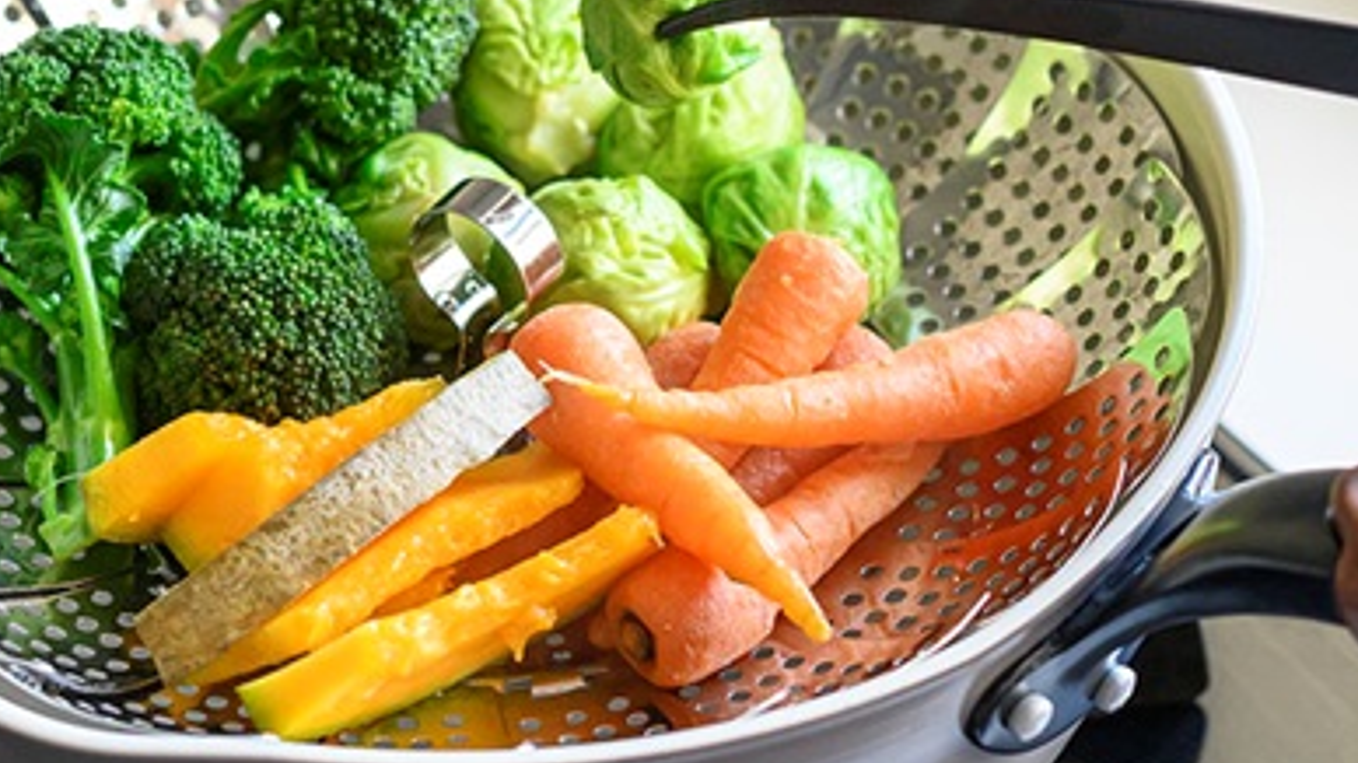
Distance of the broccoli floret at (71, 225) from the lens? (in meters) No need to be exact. 0.92
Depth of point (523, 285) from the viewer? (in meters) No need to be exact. 0.93
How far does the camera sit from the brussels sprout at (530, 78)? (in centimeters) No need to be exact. 96
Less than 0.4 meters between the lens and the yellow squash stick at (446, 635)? nope
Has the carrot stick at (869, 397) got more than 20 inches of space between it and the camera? yep
